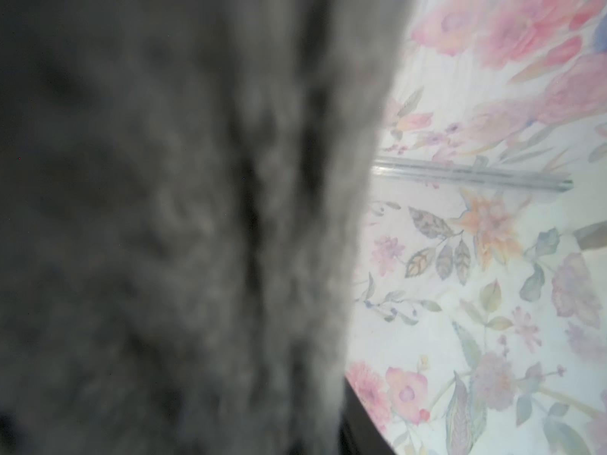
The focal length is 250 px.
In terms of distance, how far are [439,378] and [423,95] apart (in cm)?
52.6

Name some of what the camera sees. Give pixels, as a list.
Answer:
- blurred grey blanket [115, 236]

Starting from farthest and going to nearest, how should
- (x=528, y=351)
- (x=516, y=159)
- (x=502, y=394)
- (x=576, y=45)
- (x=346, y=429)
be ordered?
(x=516, y=159), (x=528, y=351), (x=502, y=394), (x=576, y=45), (x=346, y=429)

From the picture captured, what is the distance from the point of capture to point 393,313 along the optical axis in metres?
0.574

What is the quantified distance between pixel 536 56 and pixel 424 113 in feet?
0.554

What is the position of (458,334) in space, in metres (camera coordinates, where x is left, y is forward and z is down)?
(-0.330, 0.589, 0.215)

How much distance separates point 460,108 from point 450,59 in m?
0.122

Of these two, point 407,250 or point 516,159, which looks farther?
point 516,159

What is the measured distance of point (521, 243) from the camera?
69.9 centimetres

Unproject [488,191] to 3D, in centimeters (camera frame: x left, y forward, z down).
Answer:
(-49.2, 73.5, -9.3)

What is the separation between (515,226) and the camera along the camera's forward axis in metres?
0.713

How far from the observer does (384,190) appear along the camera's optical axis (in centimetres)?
67.2

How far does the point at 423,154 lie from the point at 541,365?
498 millimetres

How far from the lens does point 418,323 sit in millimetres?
578

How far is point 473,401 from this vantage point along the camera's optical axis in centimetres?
54.9

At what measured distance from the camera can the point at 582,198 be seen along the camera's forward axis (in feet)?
2.553

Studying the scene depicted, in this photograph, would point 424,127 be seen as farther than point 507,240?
No

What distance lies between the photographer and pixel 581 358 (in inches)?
24.65
